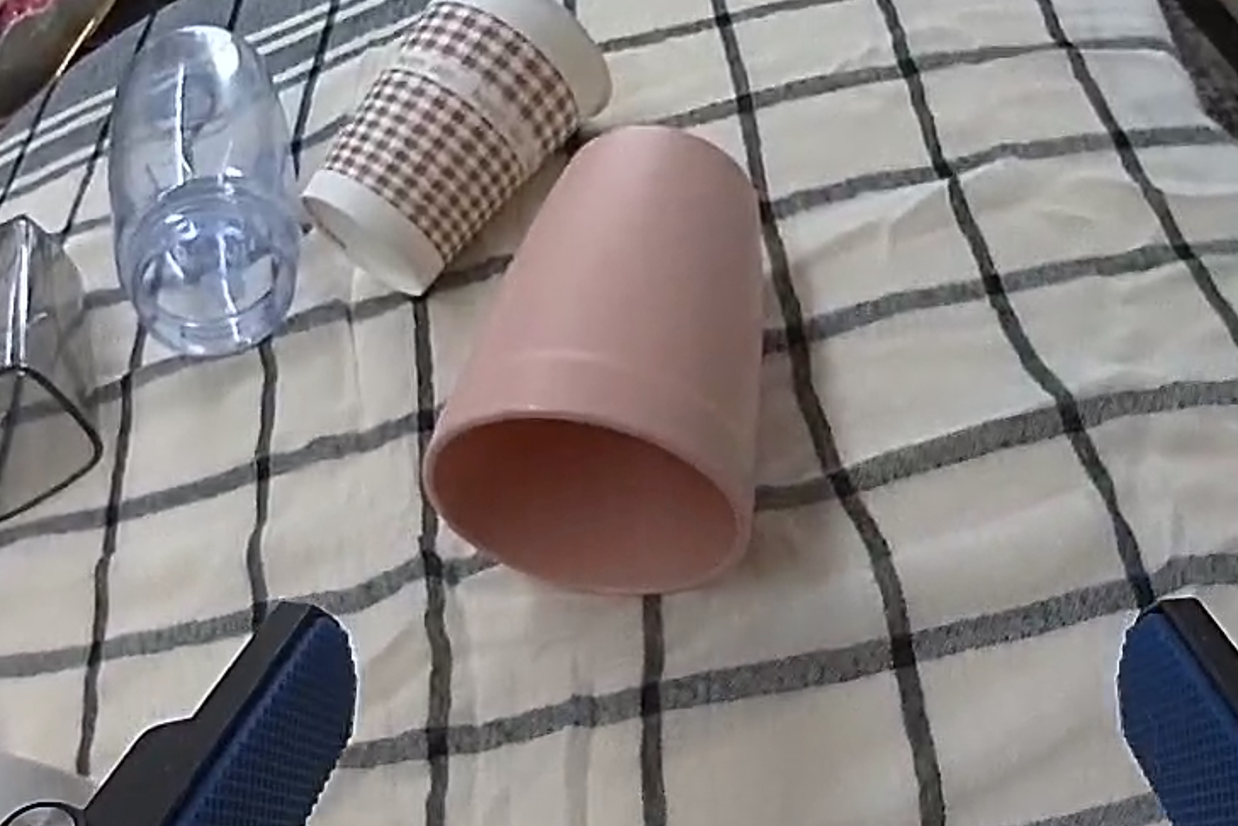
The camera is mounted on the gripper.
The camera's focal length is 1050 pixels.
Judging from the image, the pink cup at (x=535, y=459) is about 11.8 cm long.
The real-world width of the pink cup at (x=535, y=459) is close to 6.4 cm.
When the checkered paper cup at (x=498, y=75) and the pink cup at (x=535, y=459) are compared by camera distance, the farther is the checkered paper cup.
